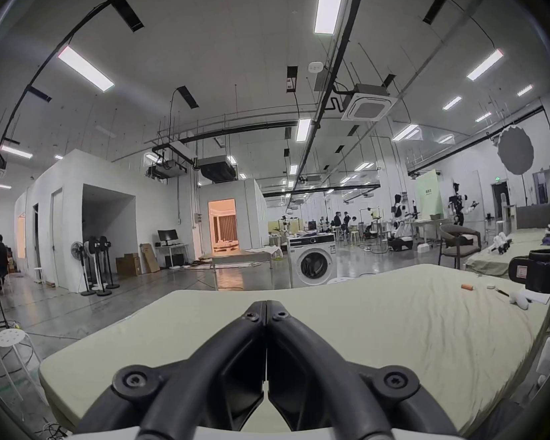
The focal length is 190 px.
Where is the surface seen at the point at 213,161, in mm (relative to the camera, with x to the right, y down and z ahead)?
(-2071, -1968, 5938)

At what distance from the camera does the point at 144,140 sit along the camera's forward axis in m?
6.352

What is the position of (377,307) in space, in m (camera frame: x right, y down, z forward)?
(0.479, 0.403, 0.734)

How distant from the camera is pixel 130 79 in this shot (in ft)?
10.397

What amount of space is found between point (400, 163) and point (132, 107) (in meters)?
10.349

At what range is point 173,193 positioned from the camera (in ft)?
21.727

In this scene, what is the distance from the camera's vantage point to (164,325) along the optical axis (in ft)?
2.241

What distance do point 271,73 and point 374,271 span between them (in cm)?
571.4

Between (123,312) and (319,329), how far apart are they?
2712 millimetres

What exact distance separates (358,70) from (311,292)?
6222 millimetres

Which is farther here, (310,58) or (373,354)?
(310,58)

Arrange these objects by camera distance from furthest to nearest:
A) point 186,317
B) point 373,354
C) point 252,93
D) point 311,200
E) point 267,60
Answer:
point 311,200 → point 252,93 → point 267,60 → point 186,317 → point 373,354

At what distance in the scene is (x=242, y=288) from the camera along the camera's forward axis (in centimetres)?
326.1

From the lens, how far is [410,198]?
6477 mm

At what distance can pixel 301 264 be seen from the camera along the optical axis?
2399 mm

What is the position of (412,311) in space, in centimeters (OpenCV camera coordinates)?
(59.1, 38.4, 60.8)

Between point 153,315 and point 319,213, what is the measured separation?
8.621m

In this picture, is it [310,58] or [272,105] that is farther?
[272,105]

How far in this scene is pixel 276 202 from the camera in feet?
29.588

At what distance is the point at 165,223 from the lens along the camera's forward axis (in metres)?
6.017

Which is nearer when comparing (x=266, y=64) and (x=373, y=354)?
(x=373, y=354)

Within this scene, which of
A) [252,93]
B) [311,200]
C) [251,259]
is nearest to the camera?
[251,259]

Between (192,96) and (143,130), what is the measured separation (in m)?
2.817
